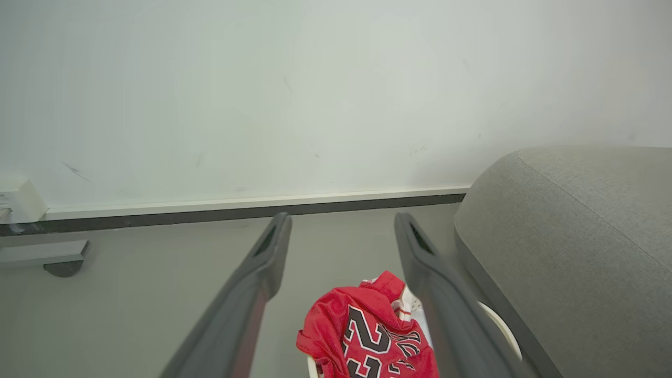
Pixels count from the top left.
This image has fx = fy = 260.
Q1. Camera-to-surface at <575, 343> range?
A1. around 37.5 cm

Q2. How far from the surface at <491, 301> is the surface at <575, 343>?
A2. around 18.3 cm

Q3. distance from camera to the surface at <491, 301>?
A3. around 55.6 cm

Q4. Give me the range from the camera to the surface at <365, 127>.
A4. around 65.2 cm

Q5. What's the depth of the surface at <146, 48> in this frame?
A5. around 44.8 cm

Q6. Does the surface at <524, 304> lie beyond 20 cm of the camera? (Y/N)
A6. Y

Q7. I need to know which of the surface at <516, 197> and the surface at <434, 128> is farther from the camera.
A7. the surface at <434, 128>

